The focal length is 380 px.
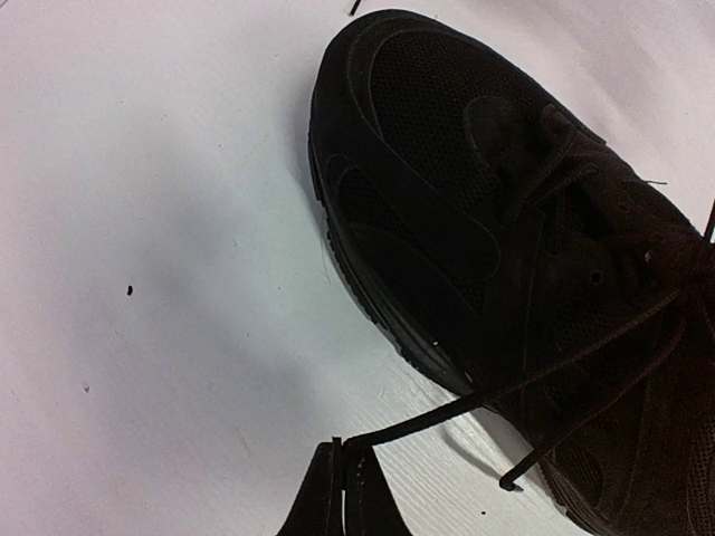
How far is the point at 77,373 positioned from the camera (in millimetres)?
156

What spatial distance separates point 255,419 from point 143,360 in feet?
0.20

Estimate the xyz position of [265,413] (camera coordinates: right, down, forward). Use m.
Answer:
(-0.036, 0.067, 0.156)

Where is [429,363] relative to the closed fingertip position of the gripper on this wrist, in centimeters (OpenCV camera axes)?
(3.0, -1.4, 4.0)

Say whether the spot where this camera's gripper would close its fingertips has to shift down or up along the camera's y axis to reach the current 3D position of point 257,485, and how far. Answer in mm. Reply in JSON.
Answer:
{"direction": "down", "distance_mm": 51}

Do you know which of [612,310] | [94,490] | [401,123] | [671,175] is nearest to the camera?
[612,310]

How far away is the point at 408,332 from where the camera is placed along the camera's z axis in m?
0.13

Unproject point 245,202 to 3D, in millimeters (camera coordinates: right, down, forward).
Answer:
(-47, -27, 170)

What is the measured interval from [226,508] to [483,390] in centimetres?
13.1

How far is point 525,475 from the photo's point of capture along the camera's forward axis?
150mm

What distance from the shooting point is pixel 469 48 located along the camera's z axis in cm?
11.4

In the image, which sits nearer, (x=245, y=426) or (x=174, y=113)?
(x=245, y=426)

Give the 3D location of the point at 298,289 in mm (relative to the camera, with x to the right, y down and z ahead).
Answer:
(-21, 12, 164)

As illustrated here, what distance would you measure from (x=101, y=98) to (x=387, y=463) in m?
0.25

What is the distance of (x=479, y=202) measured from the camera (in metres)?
0.10

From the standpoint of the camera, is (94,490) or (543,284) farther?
(94,490)

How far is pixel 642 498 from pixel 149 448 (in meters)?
0.21

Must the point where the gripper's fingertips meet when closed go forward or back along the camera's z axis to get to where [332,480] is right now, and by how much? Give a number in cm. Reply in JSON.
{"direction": "back", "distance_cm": 2.2}

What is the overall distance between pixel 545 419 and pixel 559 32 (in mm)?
230

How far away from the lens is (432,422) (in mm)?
150

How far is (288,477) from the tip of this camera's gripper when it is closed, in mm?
78

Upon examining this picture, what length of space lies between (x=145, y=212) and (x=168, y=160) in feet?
0.10

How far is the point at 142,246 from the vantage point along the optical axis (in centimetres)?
16.7

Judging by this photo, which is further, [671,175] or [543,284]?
[671,175]

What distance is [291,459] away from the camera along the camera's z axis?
153 mm

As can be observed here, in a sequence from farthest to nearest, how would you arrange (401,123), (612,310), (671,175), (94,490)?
1. (671,175)
2. (94,490)
3. (401,123)
4. (612,310)

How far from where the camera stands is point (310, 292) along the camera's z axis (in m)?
0.16
